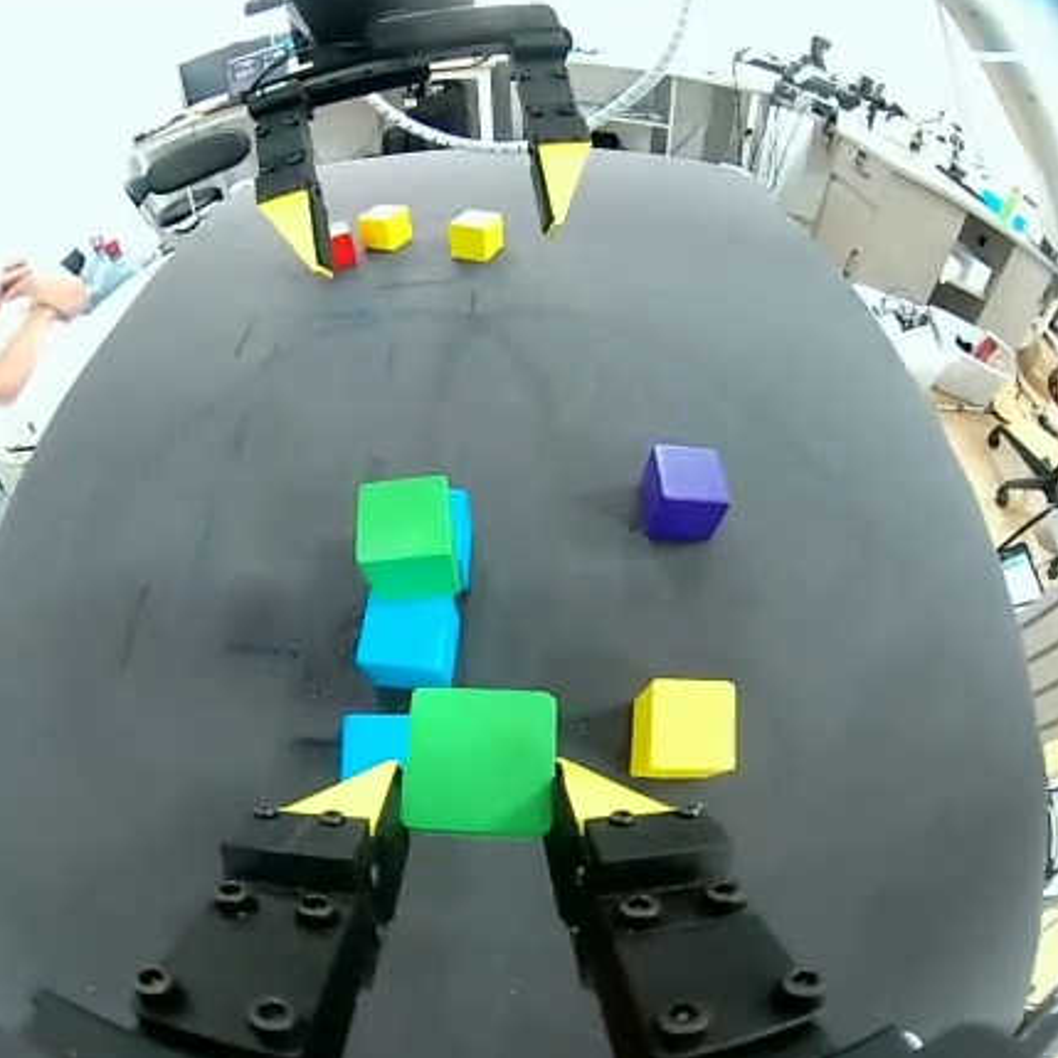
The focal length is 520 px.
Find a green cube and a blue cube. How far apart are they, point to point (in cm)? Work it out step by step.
Green cube: pixel (482, 750), depth ≈ 10.5 cm
Blue cube: pixel (410, 635), depth ≈ 17.8 cm
Difference across the image ≈ 2.9 cm
Depth difference = 17.8 − 10.5 = 7.3 cm
Total distance = √(difference across the image² + depth difference²) = √(2.9² + 7.3²) = 7.9 cm
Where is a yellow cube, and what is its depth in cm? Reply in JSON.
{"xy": [684, 718], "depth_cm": 15.8}
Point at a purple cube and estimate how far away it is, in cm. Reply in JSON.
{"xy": [684, 496], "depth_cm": 19.7}
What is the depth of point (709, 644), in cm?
19.9
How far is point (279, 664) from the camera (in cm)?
20.8
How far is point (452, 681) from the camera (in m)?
0.20
